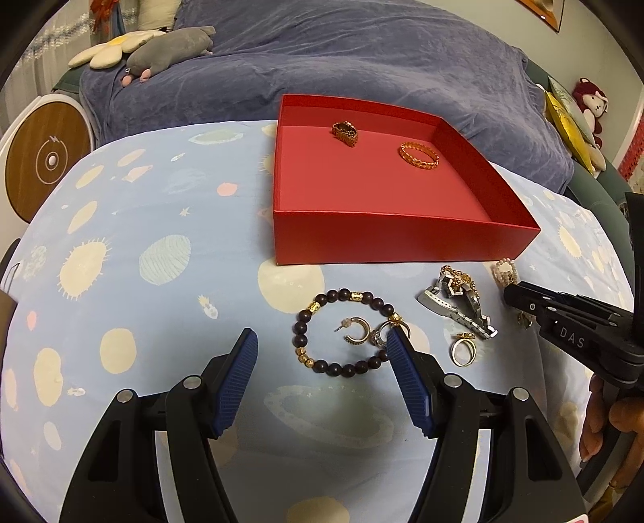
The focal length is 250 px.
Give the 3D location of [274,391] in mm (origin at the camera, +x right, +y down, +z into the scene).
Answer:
(-27, 67, 126)

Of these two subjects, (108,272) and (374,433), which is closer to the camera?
(374,433)

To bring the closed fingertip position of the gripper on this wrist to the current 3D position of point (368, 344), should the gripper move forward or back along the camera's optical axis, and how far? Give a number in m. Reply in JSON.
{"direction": "forward", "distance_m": 0.018}

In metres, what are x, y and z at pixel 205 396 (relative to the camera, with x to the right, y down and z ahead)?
(-0.039, 0.042, 0.069)

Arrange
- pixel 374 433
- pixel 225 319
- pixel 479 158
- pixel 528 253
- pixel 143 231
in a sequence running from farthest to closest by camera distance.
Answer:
1. pixel 479 158
2. pixel 528 253
3. pixel 143 231
4. pixel 225 319
5. pixel 374 433

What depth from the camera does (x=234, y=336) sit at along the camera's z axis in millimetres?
141

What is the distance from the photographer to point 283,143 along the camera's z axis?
27.1cm

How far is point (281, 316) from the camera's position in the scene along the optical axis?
153mm

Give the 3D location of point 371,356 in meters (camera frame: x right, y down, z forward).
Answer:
(0.029, 0.053, 0.145)

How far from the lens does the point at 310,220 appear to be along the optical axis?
0.14 meters

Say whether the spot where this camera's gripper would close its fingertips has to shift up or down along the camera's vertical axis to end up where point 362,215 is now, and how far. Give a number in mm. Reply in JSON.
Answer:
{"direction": "up", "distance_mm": 67}

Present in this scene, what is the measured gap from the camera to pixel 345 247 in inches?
6.56

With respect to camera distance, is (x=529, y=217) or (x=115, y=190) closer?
(x=529, y=217)

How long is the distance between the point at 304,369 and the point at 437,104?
0.87 m

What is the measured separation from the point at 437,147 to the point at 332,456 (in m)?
0.40

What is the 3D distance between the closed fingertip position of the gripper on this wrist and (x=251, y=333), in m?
0.04

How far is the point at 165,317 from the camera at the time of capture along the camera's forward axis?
0.14m

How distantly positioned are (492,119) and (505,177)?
607 mm

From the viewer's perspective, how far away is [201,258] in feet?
0.56

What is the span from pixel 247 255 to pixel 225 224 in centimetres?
3.9

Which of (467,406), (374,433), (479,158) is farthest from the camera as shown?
(479,158)

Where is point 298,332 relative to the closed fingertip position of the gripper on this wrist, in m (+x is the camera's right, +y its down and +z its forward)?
(-0.015, 0.002, 0.015)

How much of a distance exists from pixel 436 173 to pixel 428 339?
22.3 cm

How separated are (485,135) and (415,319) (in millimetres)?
900

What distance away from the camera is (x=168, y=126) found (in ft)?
2.10

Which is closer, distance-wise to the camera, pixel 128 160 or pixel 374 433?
pixel 374 433

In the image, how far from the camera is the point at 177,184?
0.21m
